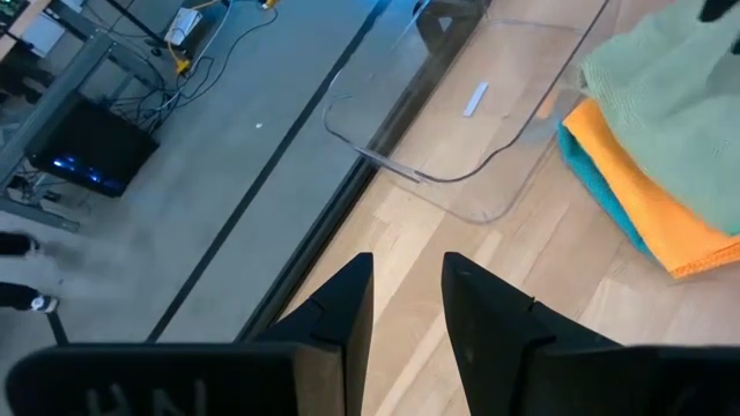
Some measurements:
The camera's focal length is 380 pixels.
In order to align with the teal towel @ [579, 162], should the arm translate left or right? Right.
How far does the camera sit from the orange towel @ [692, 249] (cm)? 23.9 cm.
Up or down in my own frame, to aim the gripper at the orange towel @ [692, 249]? Down.
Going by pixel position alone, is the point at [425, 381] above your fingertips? No.
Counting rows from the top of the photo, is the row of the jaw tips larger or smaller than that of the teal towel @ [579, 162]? Larger.
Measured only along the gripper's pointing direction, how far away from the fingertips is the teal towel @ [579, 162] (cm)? 21.3 cm.
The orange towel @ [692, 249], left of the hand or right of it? Right.
